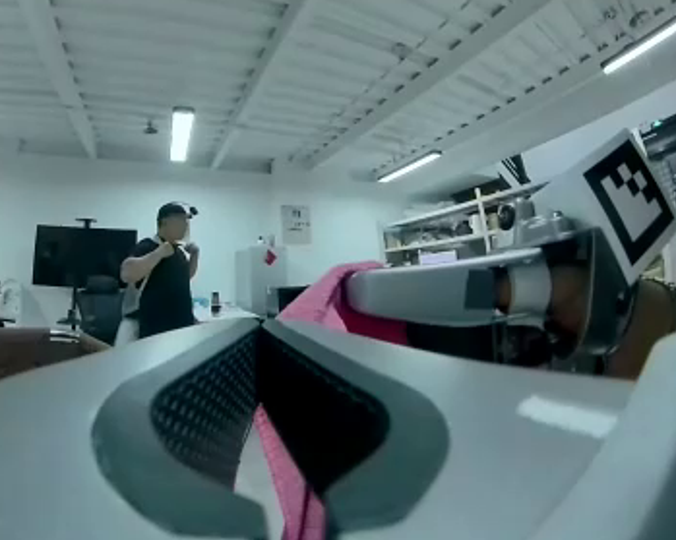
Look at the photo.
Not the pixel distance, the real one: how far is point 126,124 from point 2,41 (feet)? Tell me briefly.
I get 6.1 feet.
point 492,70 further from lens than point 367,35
Yes
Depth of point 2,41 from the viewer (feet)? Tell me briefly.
The camera is 3.1 feet from point 2,41.
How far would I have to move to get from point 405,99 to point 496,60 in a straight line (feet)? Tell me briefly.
About 4.2 feet apart.
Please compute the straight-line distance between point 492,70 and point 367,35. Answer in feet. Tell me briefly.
Just about 6.4 feet.
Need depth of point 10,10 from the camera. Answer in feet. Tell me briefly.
The depth is 2.4 feet.
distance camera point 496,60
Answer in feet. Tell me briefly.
About 9.7 feet from the camera.
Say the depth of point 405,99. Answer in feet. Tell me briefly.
I'd estimate 11.2 feet.
